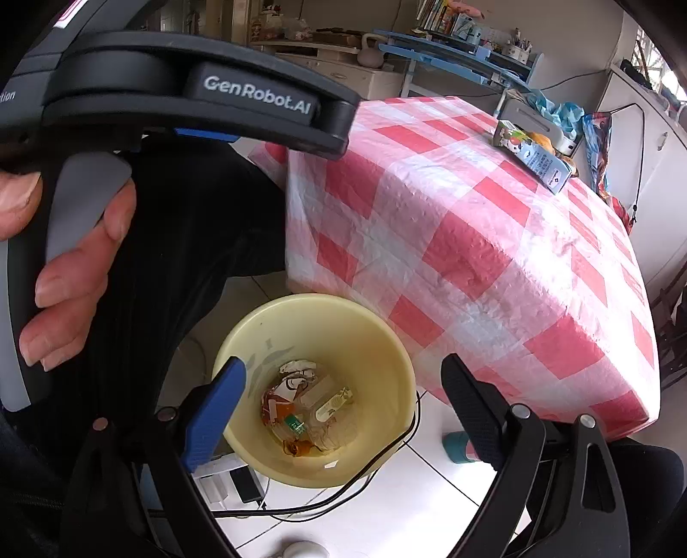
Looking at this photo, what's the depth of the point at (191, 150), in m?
0.176

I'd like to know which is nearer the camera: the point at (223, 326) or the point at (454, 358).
point at (454, 358)

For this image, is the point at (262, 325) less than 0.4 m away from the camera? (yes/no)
Yes

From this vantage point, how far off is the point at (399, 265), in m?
0.235

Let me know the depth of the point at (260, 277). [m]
0.625

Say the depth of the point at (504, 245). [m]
0.157

